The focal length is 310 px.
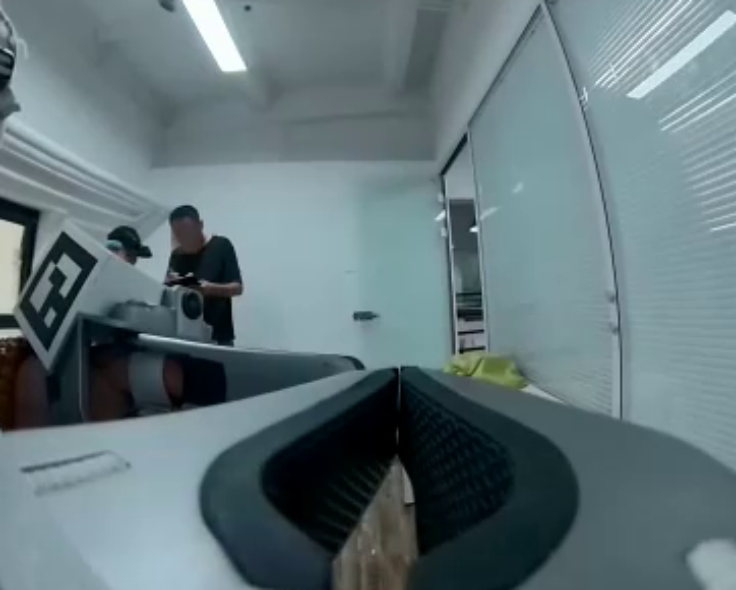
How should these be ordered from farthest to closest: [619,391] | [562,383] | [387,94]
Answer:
[387,94]
[562,383]
[619,391]

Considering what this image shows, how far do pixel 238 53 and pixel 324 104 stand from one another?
1.367m

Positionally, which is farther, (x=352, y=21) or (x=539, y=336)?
(x=352, y=21)

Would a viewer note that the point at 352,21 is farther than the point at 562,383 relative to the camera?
Yes

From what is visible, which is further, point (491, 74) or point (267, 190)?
point (267, 190)

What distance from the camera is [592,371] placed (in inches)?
36.42

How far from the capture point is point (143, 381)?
0.146 meters

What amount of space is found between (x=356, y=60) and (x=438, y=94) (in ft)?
2.942

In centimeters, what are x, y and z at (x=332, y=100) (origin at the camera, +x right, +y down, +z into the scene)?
(-42.6, -202.7, 283.6)

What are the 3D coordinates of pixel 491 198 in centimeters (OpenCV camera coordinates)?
(72.3, -55.1, 164.5)

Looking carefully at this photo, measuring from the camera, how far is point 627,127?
2.024 ft

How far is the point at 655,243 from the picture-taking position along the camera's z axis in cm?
61.6

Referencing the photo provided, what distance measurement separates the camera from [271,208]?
9.379 feet

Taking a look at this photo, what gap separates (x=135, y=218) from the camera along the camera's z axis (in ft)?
9.380

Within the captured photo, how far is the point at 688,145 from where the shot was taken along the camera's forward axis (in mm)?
443

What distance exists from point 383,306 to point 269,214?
1.391 metres

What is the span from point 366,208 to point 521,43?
6.515 feet

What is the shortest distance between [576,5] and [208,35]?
80.27 inches

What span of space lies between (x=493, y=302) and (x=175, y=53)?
3.409 metres

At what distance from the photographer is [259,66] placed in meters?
2.439

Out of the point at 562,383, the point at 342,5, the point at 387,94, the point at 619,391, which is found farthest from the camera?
the point at 387,94

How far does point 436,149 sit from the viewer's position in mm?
2715

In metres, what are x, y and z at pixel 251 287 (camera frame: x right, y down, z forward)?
(-1.095, -0.043, 2.866)
